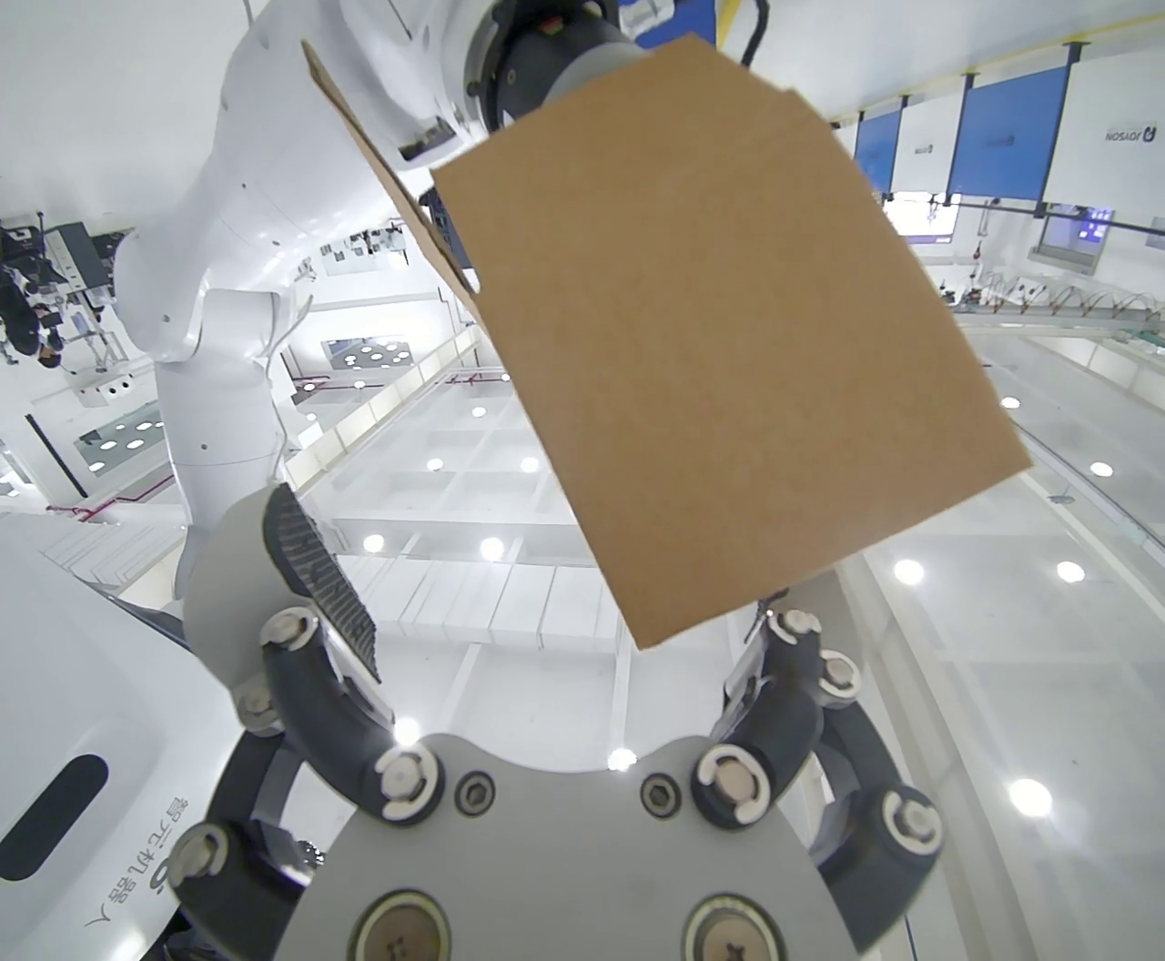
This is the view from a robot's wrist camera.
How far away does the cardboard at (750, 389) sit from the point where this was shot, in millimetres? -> about 82 millimetres
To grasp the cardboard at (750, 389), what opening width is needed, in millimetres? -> about 74 millimetres
